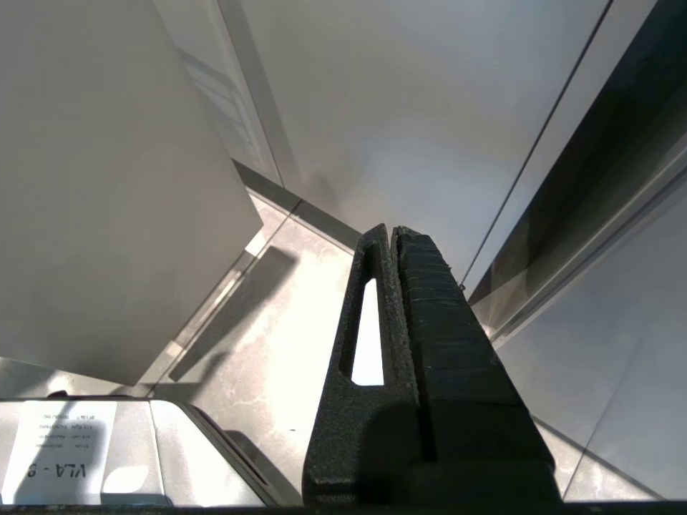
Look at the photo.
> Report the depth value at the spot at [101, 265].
The camera is 44.8 centimetres from the spot at [101, 265].
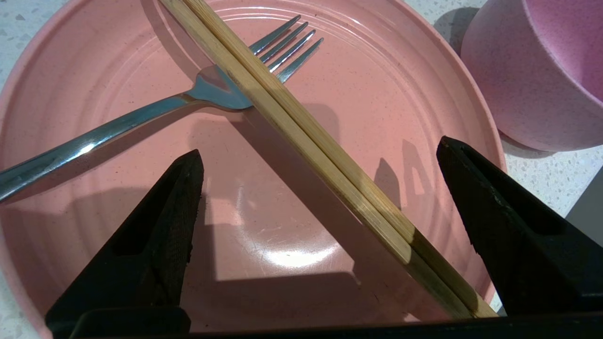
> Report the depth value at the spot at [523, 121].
The camera is 19.0 centimetres from the spot at [523, 121].
